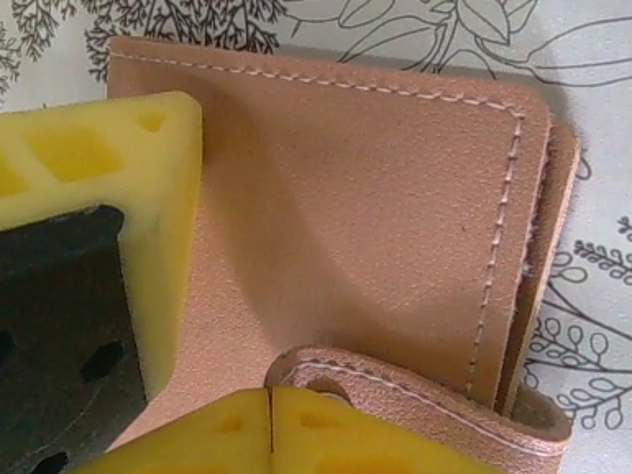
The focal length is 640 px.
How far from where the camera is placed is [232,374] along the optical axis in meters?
0.123

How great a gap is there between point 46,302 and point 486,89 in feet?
0.204

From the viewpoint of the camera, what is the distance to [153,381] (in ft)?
0.278

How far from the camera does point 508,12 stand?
0.089 m

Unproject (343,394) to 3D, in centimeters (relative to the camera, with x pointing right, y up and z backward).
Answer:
(0.4, -2.4, -10.3)

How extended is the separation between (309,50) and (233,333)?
0.053 meters

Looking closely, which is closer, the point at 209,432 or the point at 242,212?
the point at 209,432

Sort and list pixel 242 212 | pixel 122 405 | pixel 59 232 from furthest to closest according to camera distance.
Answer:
1. pixel 242 212
2. pixel 122 405
3. pixel 59 232

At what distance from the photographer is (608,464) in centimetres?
10.1

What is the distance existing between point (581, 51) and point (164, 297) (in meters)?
0.063

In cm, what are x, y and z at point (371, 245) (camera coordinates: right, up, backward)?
(0.8, -0.1, -10.0)

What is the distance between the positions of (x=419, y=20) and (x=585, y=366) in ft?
0.185

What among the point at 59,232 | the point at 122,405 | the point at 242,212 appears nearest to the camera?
the point at 59,232

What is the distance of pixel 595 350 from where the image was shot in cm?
9.7

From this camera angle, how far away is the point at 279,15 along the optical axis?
0.343ft

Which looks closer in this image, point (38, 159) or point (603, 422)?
point (38, 159)

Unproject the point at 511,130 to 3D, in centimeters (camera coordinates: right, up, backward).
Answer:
(2.6, 1.4, -8.8)

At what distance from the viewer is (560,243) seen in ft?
0.312

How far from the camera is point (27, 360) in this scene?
61 millimetres

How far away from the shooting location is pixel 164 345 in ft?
0.269

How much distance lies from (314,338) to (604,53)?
6.1 centimetres

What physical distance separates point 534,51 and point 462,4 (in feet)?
0.040

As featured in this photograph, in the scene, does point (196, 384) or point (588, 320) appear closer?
point (588, 320)
